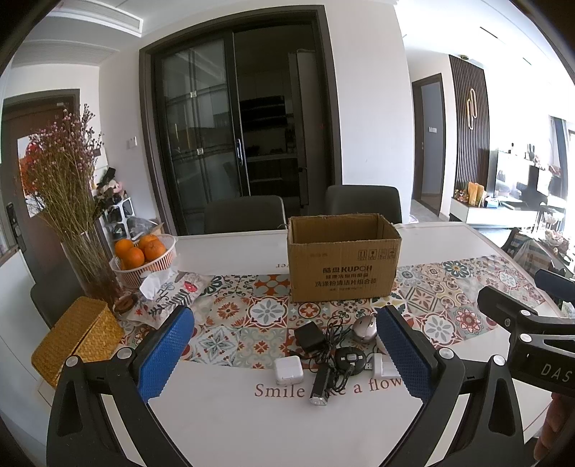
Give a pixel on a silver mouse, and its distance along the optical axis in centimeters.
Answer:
(365, 329), 36.4 centimeters

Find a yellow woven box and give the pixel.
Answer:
[79,336]

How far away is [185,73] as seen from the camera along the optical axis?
1263mm

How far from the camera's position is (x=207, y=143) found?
1.574m

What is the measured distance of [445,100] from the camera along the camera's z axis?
72.34 inches

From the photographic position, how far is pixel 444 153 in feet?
7.323

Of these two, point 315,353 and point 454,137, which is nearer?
point 315,353

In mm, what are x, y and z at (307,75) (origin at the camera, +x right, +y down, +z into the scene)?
(180, -1330, 1368)

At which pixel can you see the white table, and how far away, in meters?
(288, 424), 0.246 meters

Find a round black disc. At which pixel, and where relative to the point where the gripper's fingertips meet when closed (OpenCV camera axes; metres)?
(350, 357), offset (0.108, 0.151, 0.185)

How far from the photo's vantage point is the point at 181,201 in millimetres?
1818

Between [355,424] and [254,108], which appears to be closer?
[355,424]

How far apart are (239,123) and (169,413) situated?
5.651 ft

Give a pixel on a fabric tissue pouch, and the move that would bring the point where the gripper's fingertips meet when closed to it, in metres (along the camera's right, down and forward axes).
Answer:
(169, 293), offset (-0.266, 0.078, 0.321)

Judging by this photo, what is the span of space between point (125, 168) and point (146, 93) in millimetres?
707

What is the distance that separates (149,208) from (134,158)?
1.610 ft

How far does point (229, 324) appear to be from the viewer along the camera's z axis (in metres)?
0.442

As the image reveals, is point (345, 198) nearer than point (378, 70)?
Yes

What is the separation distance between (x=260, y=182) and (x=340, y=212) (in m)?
2.716

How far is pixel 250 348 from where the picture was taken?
384 millimetres

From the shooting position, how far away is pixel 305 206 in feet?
6.232

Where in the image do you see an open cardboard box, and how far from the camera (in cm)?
(343, 268), 42.8 cm

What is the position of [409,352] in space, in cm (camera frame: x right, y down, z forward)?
(5.0, 4.3, 7.1)
